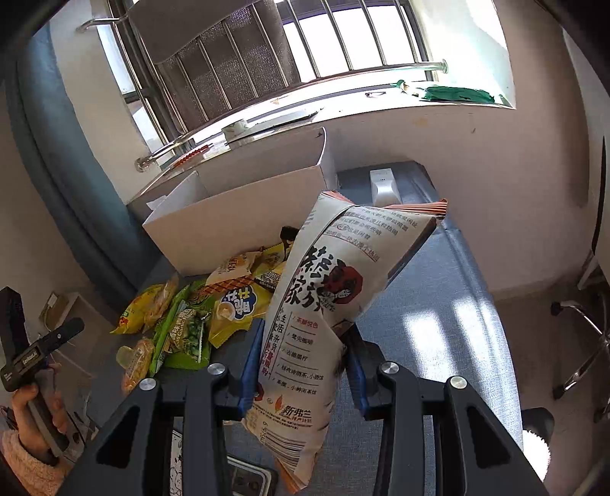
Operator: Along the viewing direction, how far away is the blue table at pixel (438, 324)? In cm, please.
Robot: 18.4 centimeters
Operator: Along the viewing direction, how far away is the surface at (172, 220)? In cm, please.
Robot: 28.3 centimeters
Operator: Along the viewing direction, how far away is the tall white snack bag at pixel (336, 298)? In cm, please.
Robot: 8.8 centimeters
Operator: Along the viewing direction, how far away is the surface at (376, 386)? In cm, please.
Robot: 7.1 centimeters
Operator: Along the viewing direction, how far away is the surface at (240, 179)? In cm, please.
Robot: 44.6 centimeters
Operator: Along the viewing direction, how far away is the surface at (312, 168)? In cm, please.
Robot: 21.6 centimeters
